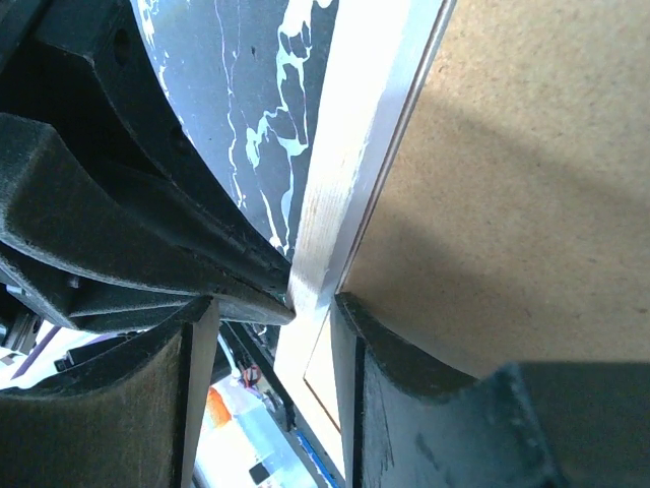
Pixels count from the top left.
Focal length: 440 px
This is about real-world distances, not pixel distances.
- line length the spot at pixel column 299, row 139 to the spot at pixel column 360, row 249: 0.047 meters
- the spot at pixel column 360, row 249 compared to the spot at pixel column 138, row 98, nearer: the spot at pixel column 138, row 98
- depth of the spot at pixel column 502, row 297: 0.089 meters
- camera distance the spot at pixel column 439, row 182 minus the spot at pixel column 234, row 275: -0.056 meters
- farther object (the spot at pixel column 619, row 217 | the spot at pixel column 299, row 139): the spot at pixel column 299, row 139
